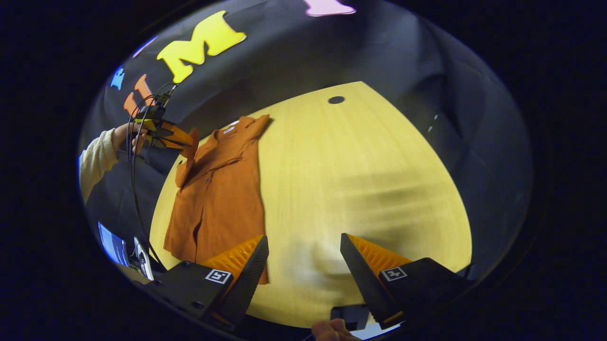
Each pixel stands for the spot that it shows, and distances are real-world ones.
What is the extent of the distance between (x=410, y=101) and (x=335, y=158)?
1.706 ft

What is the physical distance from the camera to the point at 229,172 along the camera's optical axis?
0.38 meters

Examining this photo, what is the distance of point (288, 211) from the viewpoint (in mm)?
253

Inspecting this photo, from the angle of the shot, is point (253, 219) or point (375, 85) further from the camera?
point (375, 85)

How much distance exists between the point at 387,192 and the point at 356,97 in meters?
0.35

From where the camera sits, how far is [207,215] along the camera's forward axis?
1.002ft

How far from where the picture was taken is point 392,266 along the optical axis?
0.07 m

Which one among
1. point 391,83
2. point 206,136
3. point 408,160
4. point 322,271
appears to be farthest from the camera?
point 206,136

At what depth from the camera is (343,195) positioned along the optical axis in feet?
0.77

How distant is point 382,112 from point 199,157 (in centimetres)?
68.3

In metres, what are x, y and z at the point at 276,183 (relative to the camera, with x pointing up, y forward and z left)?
(-0.021, 0.301, 0.056)

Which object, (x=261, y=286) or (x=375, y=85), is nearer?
(x=261, y=286)

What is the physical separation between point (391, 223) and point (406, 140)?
0.18 metres

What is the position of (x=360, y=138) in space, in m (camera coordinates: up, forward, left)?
(0.083, 0.291, -0.114)

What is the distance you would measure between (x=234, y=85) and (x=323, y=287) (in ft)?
2.32

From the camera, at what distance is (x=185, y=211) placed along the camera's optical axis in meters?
0.35

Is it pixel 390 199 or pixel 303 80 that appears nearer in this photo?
pixel 390 199

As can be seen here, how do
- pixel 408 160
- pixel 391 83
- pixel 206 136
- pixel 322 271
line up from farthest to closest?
pixel 206 136, pixel 391 83, pixel 408 160, pixel 322 271

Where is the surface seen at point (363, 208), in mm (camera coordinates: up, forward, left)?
(-57, 208, -88)

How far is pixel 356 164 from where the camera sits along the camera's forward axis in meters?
0.26

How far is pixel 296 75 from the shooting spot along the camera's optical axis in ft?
1.47

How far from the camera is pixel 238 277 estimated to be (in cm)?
6.6

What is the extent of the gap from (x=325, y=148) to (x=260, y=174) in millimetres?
159
